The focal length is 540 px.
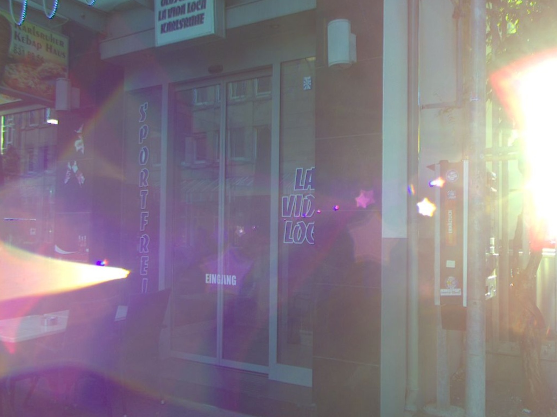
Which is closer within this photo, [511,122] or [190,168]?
[511,122]

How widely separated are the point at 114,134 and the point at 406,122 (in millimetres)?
2941

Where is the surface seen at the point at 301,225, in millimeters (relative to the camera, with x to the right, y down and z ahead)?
(195, 137, 4408)

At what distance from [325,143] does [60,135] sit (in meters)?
2.98

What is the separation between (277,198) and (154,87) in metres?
2.09

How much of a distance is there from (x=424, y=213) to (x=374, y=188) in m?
0.92

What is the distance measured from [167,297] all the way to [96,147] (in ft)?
5.94

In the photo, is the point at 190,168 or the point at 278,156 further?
the point at 190,168

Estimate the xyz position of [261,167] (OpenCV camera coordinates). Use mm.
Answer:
(-223, -517, 7038)

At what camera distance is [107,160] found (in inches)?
213

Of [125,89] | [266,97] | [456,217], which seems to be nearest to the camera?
[456,217]

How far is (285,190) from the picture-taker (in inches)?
177

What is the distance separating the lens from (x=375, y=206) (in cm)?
365

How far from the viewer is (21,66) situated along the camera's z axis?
16.2 feet

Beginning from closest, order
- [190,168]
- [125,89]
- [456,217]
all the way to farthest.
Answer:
[456,217] < [125,89] < [190,168]

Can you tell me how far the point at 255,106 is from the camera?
7.14 meters

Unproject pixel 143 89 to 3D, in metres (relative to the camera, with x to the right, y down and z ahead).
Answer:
(-1.43, -1.21, 5.66)

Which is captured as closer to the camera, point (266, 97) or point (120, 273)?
point (120, 273)

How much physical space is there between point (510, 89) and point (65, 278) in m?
4.66

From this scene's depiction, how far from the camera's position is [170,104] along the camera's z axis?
20.3 feet

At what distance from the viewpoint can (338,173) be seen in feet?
12.6

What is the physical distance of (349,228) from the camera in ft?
12.3

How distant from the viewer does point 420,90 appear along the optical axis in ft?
13.6
